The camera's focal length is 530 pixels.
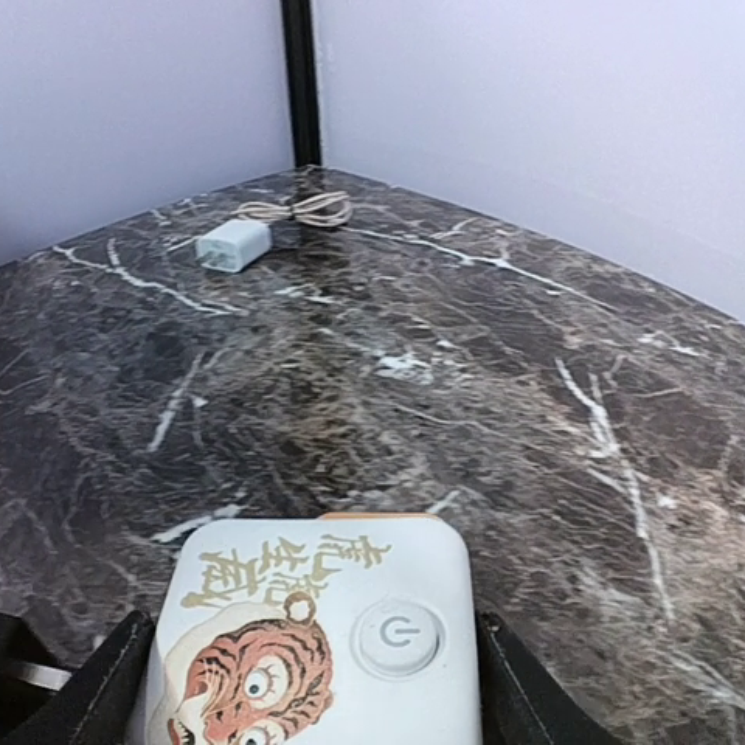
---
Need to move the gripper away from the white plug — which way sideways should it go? right
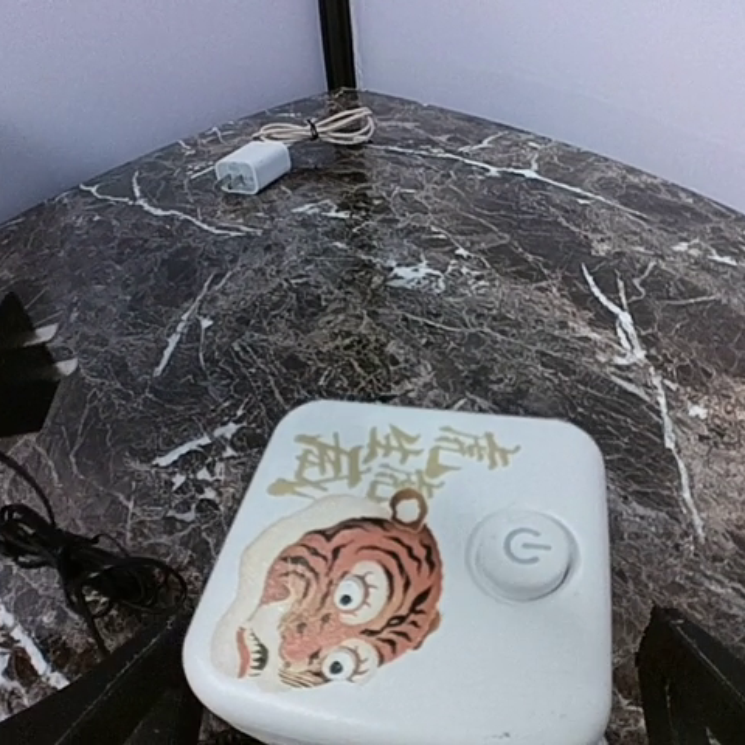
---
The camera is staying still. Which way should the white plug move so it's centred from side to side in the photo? right
